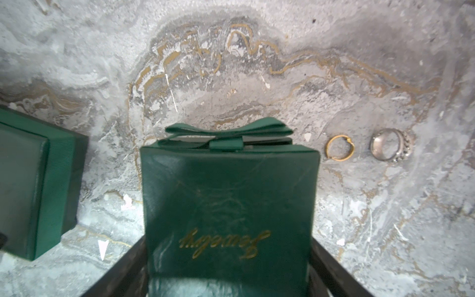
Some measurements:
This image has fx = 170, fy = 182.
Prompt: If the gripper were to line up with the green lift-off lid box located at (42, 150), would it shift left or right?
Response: left

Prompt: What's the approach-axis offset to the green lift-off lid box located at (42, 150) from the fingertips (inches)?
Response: approx. 1.1 inches

